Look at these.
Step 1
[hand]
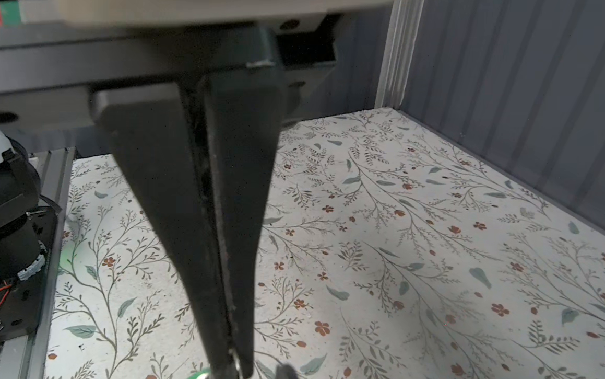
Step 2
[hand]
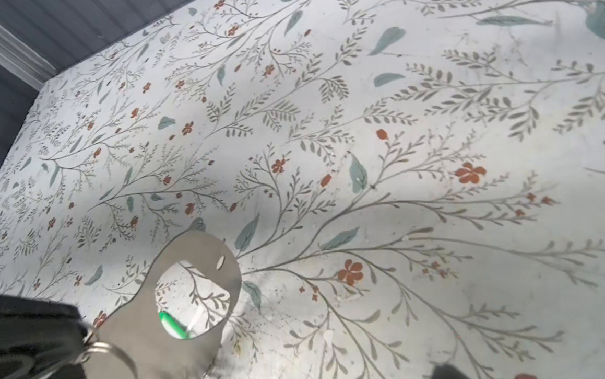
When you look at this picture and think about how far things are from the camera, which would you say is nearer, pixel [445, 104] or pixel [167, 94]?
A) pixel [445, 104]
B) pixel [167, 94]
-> A
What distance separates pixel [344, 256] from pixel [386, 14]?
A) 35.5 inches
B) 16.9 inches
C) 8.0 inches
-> C
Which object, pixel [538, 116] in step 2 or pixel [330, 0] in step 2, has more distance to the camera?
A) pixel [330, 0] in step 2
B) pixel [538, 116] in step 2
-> A
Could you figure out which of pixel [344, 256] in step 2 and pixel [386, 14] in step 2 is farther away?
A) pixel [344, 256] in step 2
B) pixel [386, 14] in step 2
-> B
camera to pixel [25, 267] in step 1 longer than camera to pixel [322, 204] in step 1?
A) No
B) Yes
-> A
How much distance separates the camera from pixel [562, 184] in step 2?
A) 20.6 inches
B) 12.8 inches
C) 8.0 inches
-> C
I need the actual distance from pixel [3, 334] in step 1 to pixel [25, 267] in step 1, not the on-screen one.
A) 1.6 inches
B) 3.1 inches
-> B
